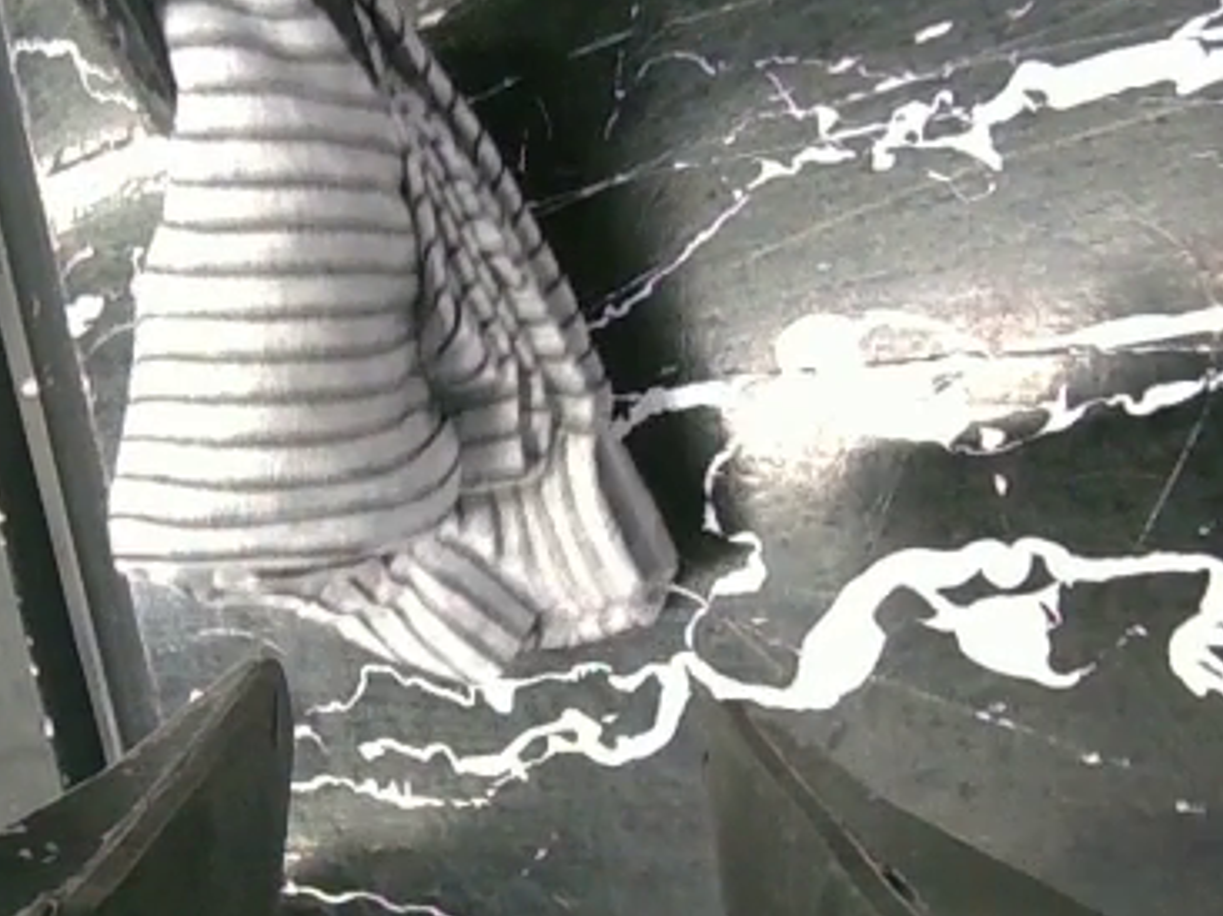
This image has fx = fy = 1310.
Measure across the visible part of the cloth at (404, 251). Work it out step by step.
Real size: about 10.1 cm
Opposite edges: (387, 656), (414, 32)
Size in pixels = sqrt((414 - 387)^2 + (656 - 32)^2) = 625 px
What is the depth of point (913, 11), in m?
0.191
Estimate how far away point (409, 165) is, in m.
0.196
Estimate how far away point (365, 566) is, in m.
0.203
